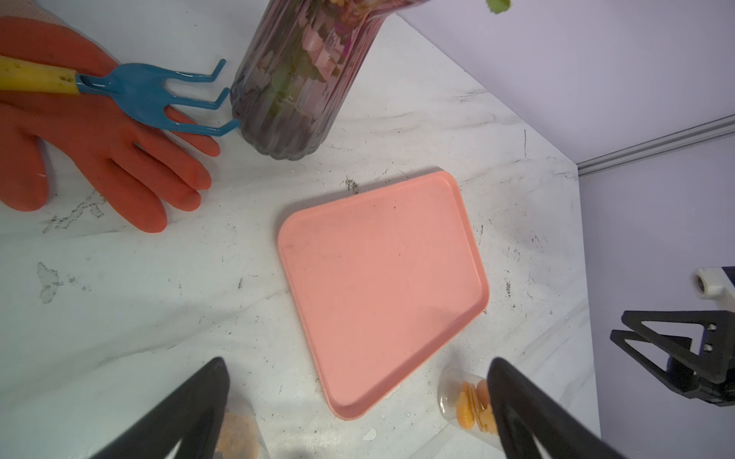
Please say distance from gripper finger tip until the orange glove at (x=98, y=150).
a. 12 cm
b. 6 cm
c. 25 cm
c
Relative to my fingertips, how far to the side is the blue hand rake at (x=146, y=90)?
a. 19 cm right
b. 19 cm left
b
Along the tool's pointing axis, how far past the tip is the blue hand rake at (x=146, y=90)?
a. 10 cm
b. 19 cm
b
